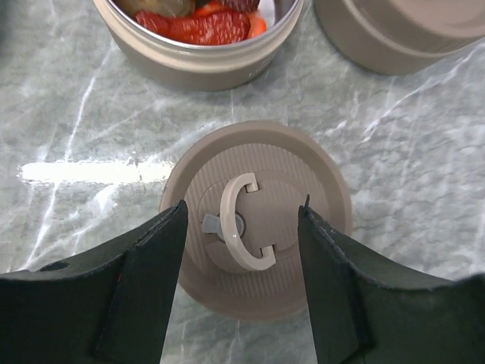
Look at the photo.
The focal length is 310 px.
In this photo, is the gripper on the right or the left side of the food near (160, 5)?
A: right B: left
A
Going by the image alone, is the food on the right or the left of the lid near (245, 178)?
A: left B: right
A
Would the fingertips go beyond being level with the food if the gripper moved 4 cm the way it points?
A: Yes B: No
B
